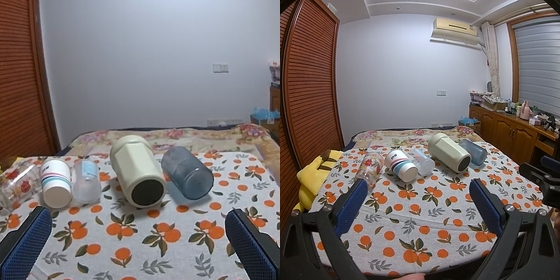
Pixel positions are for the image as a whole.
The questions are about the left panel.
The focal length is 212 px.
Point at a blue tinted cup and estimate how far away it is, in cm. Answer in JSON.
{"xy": [187, 173], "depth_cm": 34.2}
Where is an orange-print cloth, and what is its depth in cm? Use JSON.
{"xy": [144, 264], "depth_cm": 24.1}
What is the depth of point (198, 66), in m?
2.027
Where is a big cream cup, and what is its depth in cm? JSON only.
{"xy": [139, 176], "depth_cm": 32.2}
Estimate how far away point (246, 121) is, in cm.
216.7
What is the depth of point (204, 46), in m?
1.929
